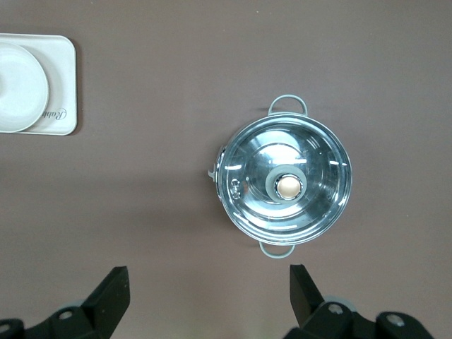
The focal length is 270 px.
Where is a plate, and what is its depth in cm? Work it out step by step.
Location: (22, 85)
Opposite edges: (24, 48), (24, 129)
Span in pixels = 129 - 48 = 81 px
Real span ≈ 18.3 cm
Distance = focal length * real span / span in pixels = 270 * 18.3 / 81 = 61.0 cm
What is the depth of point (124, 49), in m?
0.608
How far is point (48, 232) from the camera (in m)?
0.672
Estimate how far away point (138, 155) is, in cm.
63.7
